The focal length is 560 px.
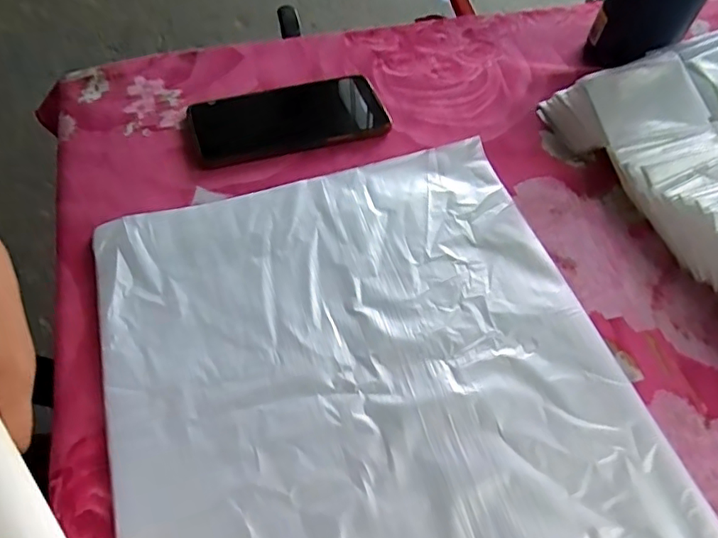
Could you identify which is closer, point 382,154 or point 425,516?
point 425,516

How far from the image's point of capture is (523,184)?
45.2 cm

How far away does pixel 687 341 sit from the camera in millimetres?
381

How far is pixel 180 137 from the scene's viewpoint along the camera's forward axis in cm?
45.8

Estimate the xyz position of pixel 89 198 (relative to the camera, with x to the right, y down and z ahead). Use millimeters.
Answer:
(-210, -55, 421)

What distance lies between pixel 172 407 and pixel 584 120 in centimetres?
38.3

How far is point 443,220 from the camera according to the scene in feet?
1.366

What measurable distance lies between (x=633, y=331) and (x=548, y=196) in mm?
120

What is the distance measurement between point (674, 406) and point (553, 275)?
105 millimetres

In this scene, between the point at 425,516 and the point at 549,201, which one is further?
the point at 549,201

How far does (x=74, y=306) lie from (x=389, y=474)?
0.237 metres

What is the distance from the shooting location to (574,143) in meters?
0.476

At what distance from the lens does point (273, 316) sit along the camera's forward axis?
364mm

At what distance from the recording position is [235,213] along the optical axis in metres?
0.407

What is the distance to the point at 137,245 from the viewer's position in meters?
0.389

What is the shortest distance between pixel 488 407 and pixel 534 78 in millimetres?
326

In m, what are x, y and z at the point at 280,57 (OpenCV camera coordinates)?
(-0.076, -0.203, 0.535)

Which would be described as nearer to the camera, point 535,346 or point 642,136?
point 535,346

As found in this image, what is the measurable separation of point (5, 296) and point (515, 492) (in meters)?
0.300

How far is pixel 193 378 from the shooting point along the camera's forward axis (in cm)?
34.0

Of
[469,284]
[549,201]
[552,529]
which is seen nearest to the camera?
[552,529]

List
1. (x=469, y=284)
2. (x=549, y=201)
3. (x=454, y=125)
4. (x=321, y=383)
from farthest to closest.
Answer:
1. (x=454, y=125)
2. (x=549, y=201)
3. (x=469, y=284)
4. (x=321, y=383)

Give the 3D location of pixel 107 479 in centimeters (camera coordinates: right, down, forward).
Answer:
(-14.2, 11.9, 30.5)
